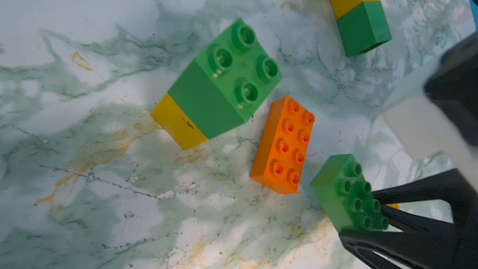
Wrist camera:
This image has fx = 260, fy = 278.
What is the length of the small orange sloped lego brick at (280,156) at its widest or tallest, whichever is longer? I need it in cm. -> 6.5
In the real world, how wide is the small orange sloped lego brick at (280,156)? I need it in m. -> 0.035
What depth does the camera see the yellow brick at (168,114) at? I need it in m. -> 0.148
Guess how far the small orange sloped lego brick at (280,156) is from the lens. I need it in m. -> 0.190
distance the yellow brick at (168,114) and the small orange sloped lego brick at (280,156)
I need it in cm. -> 8.5
